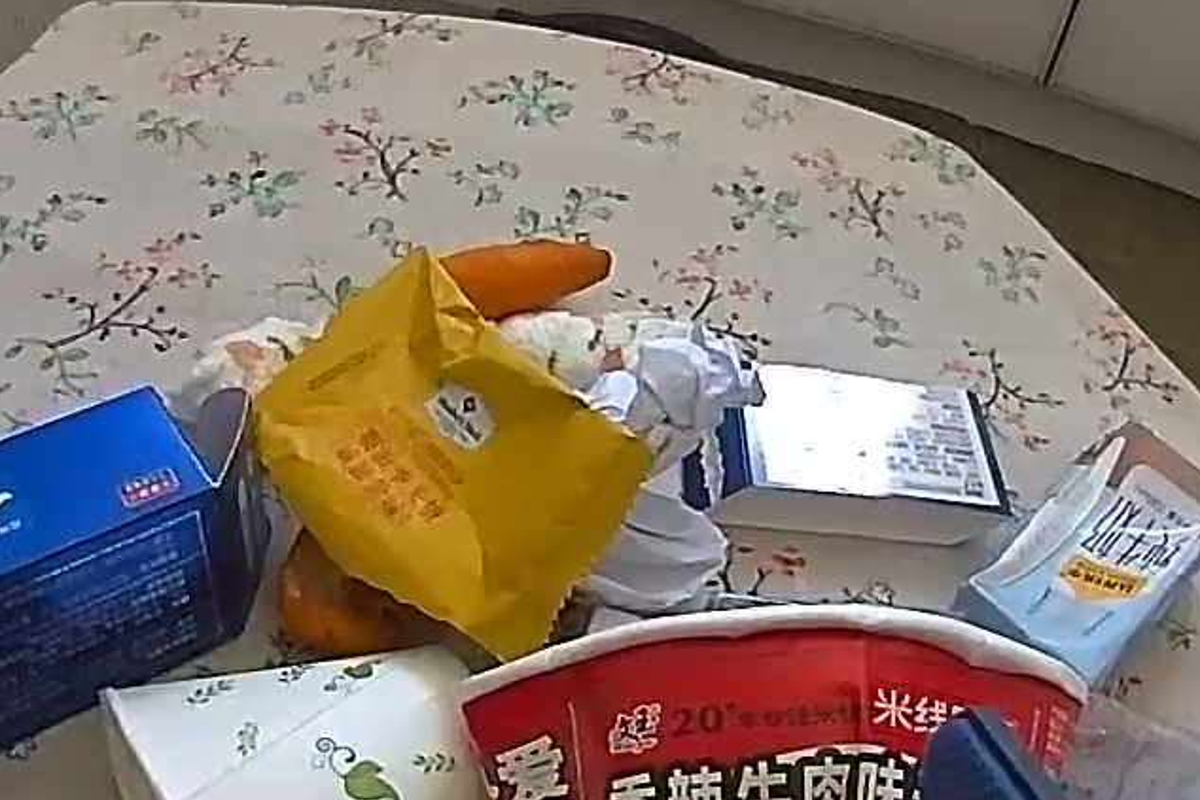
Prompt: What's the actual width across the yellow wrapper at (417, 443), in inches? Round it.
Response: 3 in or so.

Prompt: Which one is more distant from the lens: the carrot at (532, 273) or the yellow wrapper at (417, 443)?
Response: My answer is the carrot.

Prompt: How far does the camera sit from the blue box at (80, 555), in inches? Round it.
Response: The camera is 10 in from the blue box at (80, 555).

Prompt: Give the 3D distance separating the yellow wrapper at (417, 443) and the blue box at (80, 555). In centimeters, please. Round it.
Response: The distance is about 9 cm.

